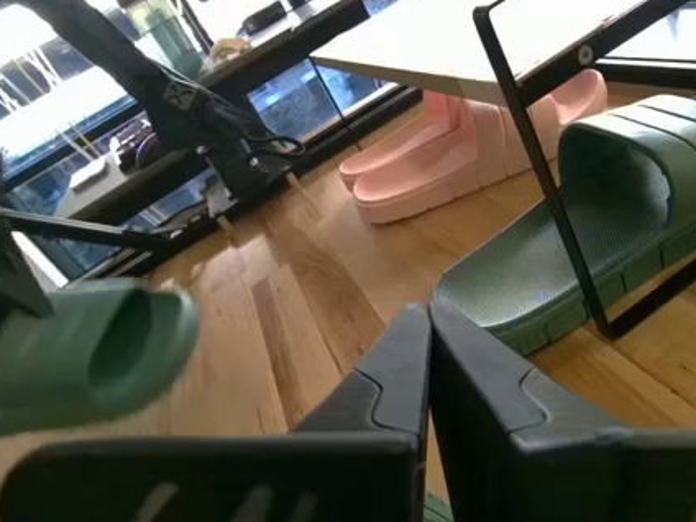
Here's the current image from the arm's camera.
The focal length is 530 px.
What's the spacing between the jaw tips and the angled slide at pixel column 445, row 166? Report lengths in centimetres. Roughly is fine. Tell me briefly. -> The gap is 38 cm.
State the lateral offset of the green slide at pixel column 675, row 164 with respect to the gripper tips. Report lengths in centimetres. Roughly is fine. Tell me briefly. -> Something like 14 cm right.
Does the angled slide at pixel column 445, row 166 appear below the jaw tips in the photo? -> No.
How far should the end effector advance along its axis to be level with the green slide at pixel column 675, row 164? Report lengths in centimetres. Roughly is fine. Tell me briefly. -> 17 cm from the fingertips.
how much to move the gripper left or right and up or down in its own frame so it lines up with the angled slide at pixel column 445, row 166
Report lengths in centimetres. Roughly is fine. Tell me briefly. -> Move 5 cm right and 6 cm down.
